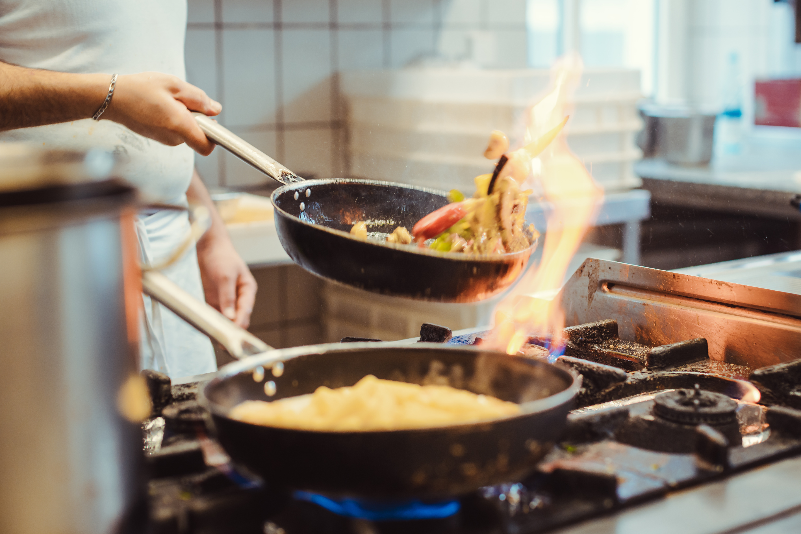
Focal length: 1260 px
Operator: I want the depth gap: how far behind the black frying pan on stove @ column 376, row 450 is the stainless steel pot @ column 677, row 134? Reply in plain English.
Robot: Depth-wise, the stainless steel pot @ column 677, row 134 exceeds the black frying pan on stove @ column 376, row 450 by 1.71 m.
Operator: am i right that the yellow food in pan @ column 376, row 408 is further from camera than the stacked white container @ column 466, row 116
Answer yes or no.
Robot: No.
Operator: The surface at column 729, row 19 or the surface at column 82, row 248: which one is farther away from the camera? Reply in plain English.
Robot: Of the surface at column 729, row 19 and the surface at column 82, row 248, the one farther from the camera is the surface at column 729, row 19.
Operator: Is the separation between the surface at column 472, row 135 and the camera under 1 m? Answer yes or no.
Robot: No.
